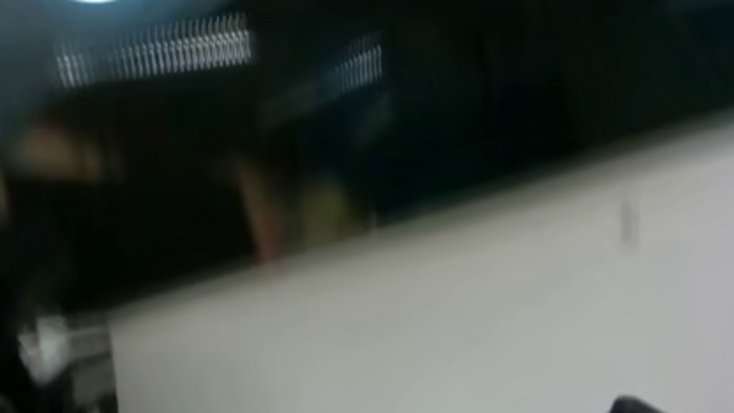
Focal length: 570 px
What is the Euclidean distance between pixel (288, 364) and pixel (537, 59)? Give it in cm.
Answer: 48.0 centimeters
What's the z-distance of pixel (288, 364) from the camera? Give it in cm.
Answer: 75.6 centimeters from the camera.
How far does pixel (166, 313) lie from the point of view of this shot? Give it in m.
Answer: 0.843 meters from the camera.
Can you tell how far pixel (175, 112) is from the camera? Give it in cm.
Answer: Close to 82.8 centimeters.
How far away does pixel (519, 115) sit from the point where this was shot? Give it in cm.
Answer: Looks like 63.4 centimeters.
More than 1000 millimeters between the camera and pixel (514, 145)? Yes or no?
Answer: no
